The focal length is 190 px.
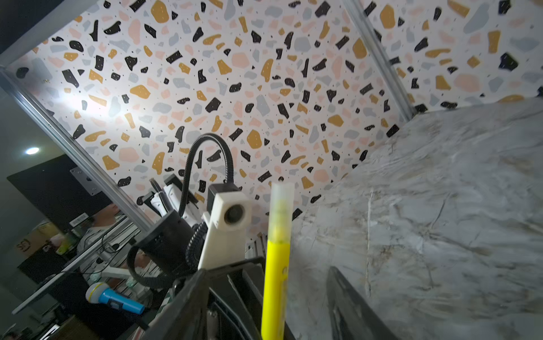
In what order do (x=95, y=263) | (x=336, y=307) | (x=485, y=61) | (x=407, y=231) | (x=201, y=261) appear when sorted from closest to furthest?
(x=336, y=307) < (x=201, y=261) < (x=407, y=231) < (x=485, y=61) < (x=95, y=263)

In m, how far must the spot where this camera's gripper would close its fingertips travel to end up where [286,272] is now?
0.012

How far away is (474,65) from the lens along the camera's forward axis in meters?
0.502

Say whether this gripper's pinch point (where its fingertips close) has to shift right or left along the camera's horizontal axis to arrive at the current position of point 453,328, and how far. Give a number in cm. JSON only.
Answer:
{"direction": "right", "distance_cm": 23.0}

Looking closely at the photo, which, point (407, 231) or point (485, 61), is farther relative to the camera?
point (485, 61)

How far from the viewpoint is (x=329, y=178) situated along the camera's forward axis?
76.1cm

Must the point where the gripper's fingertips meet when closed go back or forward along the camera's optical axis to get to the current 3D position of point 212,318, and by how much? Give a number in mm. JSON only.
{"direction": "forward", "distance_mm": 68}

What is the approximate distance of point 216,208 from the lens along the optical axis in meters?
0.180

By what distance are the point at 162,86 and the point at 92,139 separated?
284mm

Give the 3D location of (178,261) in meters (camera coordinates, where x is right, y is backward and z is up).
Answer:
(-0.109, -0.235, -0.107)

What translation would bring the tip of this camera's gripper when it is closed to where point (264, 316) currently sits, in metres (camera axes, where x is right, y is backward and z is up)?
(-0.001, -0.013, -0.027)

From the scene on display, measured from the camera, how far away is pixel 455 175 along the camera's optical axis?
0.397 metres

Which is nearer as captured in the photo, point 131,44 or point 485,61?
point 485,61

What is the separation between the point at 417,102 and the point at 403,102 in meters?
0.044

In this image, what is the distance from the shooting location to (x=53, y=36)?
23.51 inches

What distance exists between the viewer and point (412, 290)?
29.1cm

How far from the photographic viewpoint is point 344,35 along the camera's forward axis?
69.7 cm

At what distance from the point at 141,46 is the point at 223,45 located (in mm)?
271

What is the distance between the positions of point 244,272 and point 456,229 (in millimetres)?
360

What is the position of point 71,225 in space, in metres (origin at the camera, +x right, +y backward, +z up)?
(-0.688, -0.668, -0.188)

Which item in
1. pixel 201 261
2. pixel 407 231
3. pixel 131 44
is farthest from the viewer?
pixel 131 44

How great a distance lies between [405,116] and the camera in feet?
2.460

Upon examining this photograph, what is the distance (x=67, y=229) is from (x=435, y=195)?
1.081 m

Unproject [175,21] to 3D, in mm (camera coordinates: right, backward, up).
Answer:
(-310, -643, 462)

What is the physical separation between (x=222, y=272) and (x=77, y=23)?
2.880 ft

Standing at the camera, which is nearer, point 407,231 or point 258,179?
point 407,231

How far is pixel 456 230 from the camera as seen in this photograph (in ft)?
1.033
